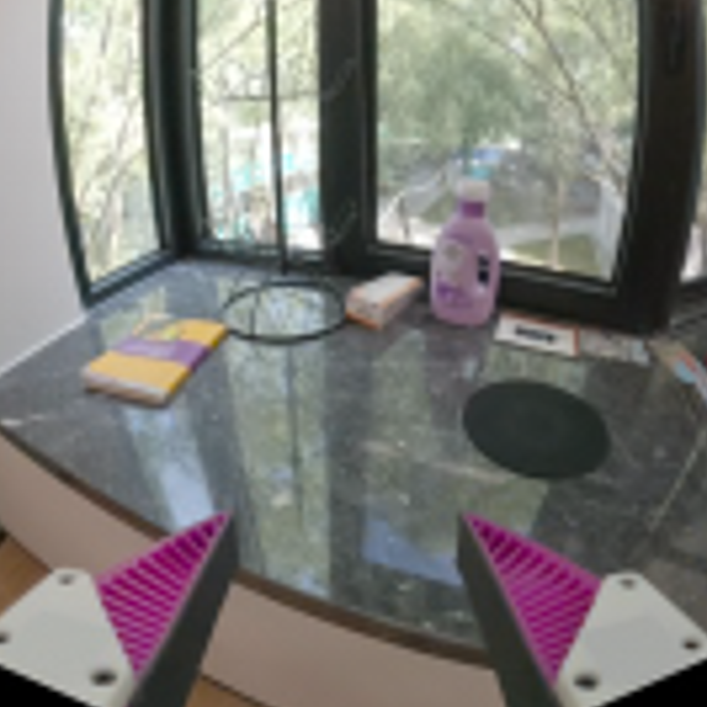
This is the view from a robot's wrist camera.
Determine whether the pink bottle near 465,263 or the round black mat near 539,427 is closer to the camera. The round black mat
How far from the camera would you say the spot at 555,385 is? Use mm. 702 millimetres
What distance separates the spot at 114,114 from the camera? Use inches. 34.4 inches
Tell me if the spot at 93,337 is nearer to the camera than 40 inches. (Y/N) Y
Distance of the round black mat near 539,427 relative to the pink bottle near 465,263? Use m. 0.340 metres
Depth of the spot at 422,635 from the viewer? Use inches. 14.3 inches
